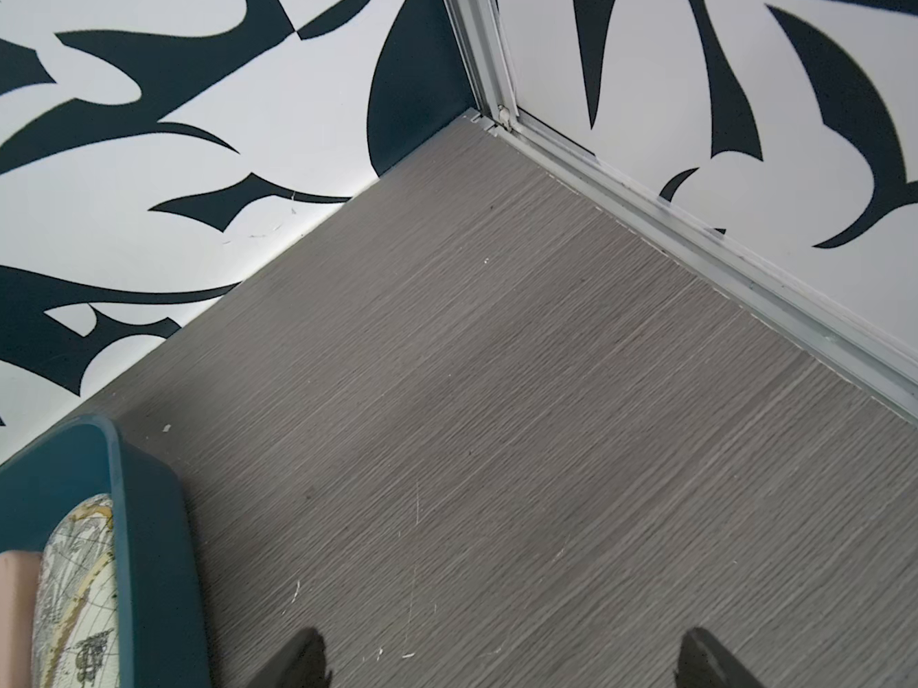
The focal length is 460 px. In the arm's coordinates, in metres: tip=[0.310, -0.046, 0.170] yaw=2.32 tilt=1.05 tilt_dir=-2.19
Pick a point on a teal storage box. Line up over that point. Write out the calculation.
Teal storage box: at (5, 515)
Going straight down, the gripper lands at: (620, 675)
Offset right in the image ≈ -0.417 m
Offset up in the image ≈ 0.092 m
Image right, in the arm's axes = (cos(yaw), sin(yaw)) = (cos(2.32), sin(2.32)) = (-0.681, 0.732)
Image up, in the arm's axes = (-sin(yaw), cos(yaw)) = (-0.732, -0.681)
Move = offset right × image right + offset up × image up = -0.417 × (-0.681, 0.732) + 0.092 × (-0.732, -0.681) = (0.217, -0.368) m
New position = tip + move = (0.310, -0.046) + (0.217, -0.368) = (0.527, -0.414) m
Distance to move = √(0.217² + (-0.368)²) = 0.427 m
Lined up before the move (within 0.02 m)? 0.427 ≥ 0.02, so no
